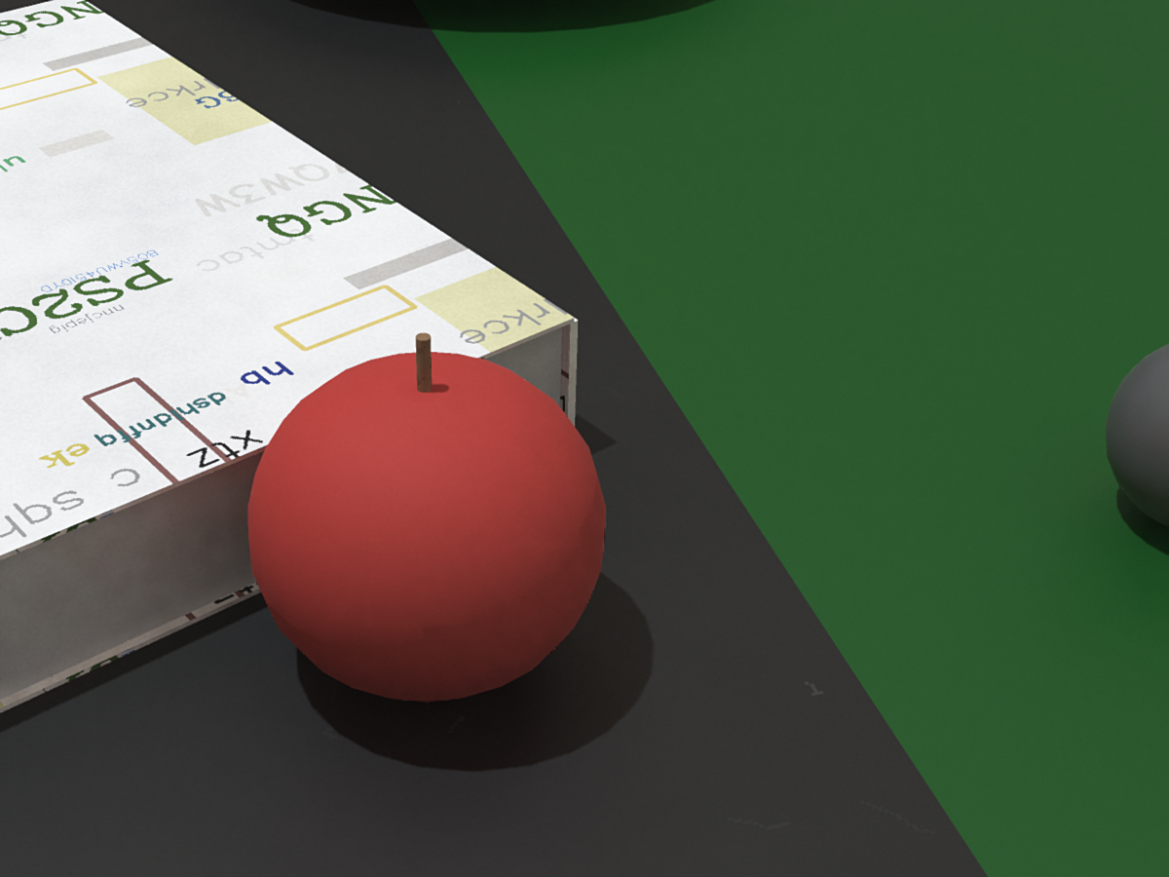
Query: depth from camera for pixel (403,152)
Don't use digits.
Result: Fifty centimetres.
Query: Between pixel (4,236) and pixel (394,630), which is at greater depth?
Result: Pixel (4,236).
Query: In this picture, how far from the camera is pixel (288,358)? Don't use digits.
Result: Thirty-six centimetres.
